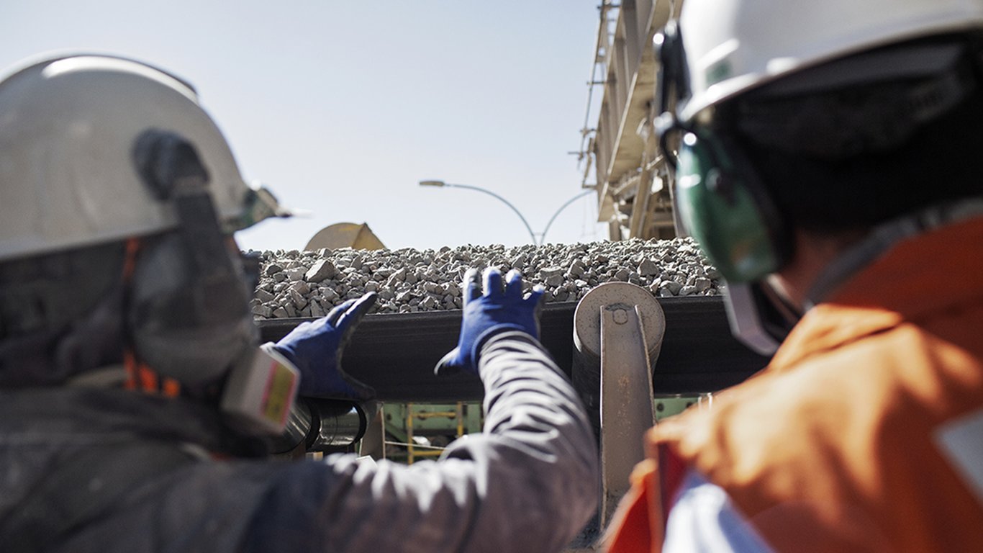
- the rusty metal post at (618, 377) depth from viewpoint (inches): 117.9
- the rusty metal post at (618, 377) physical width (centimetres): 18.6
